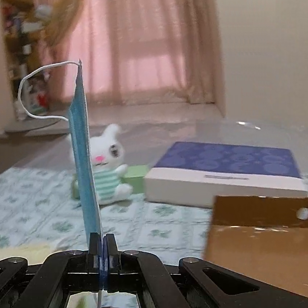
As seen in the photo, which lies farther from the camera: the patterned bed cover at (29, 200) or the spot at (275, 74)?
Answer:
the spot at (275, 74)
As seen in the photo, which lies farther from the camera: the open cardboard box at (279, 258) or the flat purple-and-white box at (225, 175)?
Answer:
the flat purple-and-white box
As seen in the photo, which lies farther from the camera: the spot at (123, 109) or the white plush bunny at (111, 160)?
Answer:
the spot at (123, 109)
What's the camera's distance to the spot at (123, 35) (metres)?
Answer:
2.038 metres
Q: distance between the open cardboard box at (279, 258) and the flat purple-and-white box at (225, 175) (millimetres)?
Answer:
230 millimetres
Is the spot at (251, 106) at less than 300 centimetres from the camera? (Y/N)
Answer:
Y
